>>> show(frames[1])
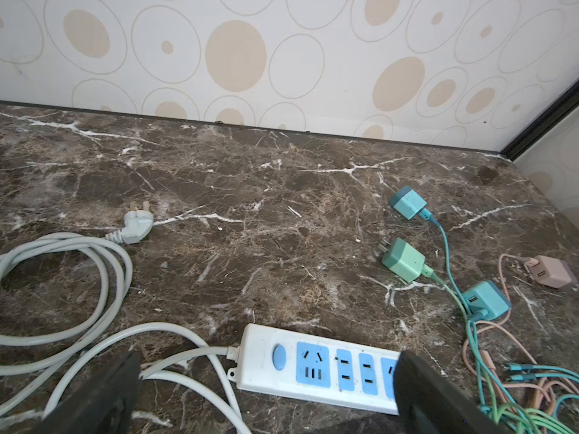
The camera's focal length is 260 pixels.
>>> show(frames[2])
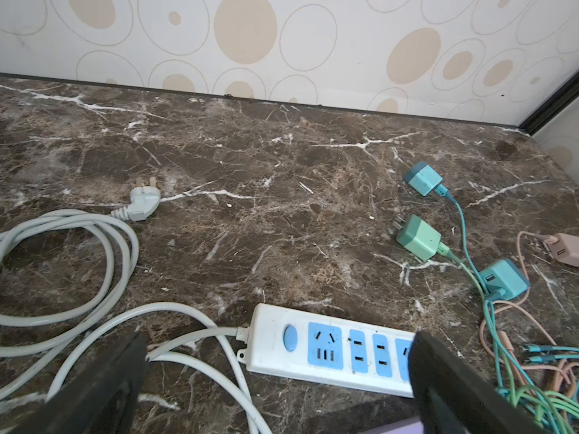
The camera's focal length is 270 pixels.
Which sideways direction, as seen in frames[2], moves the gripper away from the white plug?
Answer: right
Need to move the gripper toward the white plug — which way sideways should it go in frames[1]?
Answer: left
